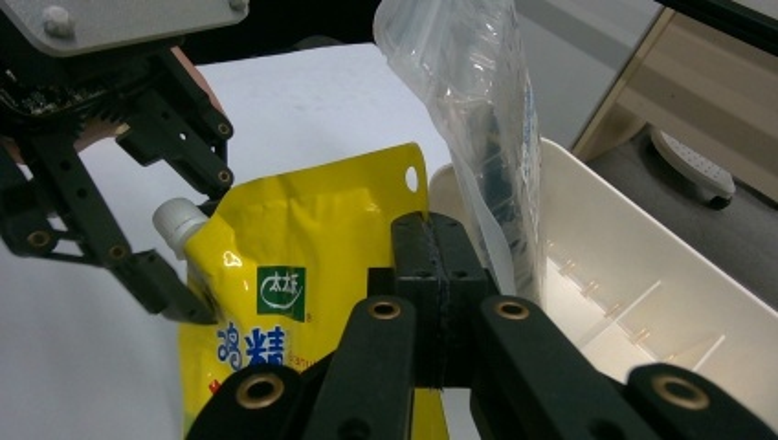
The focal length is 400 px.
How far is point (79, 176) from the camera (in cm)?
13.7
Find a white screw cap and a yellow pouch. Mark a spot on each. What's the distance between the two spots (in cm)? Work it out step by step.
White screw cap: at (178, 217), depth ≈ 16.9 cm
Yellow pouch: at (290, 242), depth ≈ 15.6 cm
Offset in the image plane ≈ 5.2 cm
Depth offset = 16.9 - 15.6 = 1.3 cm
Straight-line distance = √(offset in the image plane² + depth offset²) = √(5.2² + 1.3²) = 5.4 cm
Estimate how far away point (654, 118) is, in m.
1.241
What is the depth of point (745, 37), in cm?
77.0
